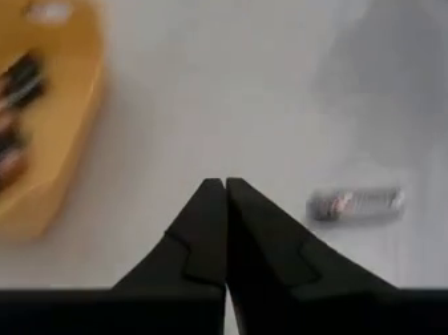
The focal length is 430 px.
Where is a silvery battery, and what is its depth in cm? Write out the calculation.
Pixel: (335, 205)
Edges: (307, 206), (403, 202)
Span in pixels = √((403 − 307)² + (206 − 202)²) = 96 px
Actual span ≈ 4.9 cm
Distance = focal length × actual span ÷ span in pixels = 430 × 4.9 ÷ 96 = 21.9 cm
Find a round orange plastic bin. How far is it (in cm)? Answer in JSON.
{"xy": [11, 19], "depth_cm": 28.8}
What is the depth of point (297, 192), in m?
0.246
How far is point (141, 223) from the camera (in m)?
0.245
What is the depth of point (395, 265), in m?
0.221
